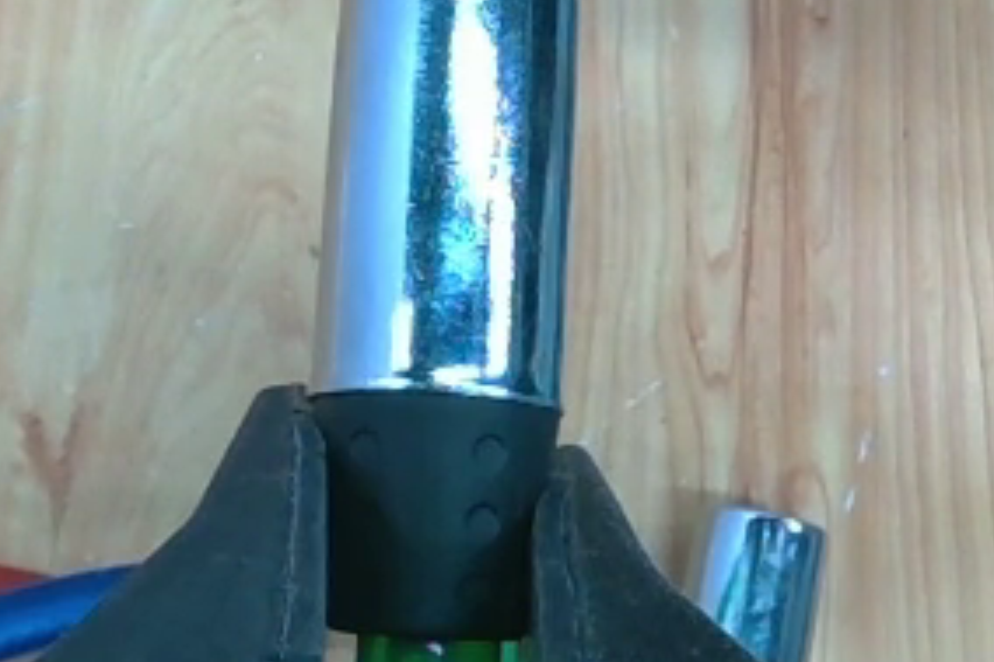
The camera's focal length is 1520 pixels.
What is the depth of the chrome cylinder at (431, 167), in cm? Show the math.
Real span ~ 2.0 cm
Edges: (329, 162), (567, 174)
Span in pixels = sqrt((567 - 329)**2 + (174 - 162)**2) = 238 px
Distance from the camera = focal length * real span / span in pixels = 1520 * 2.0 / 238 = 12.8 cm
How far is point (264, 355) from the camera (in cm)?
29.9
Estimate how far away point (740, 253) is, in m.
0.310
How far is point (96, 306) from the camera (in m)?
0.300
